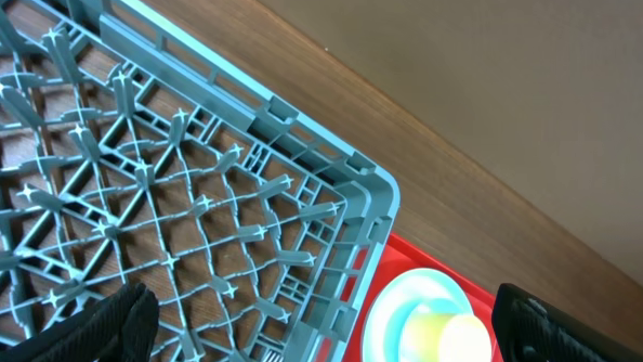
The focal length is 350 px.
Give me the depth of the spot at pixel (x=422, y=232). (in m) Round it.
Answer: Its depth is about 0.50 m.
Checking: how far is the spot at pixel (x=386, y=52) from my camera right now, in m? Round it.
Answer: The camera is 0.45 m from the spot at pixel (x=386, y=52).
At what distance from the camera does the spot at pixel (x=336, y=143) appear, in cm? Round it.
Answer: Somewhere near 34 cm.
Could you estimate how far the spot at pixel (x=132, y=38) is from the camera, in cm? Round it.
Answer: I'd estimate 32 cm.
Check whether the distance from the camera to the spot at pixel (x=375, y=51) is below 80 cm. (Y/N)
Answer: Y
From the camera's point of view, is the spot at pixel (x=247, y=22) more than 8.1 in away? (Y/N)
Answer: Y
